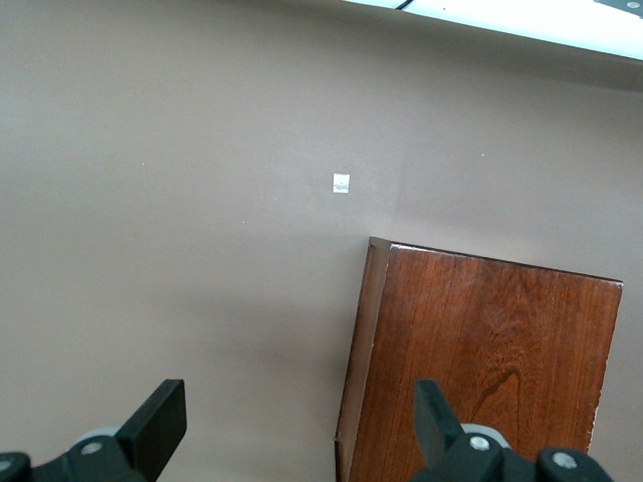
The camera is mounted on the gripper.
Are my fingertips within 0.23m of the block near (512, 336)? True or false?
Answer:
false
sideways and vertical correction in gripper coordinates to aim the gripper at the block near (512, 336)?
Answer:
0.213m to the right and 0.059m down
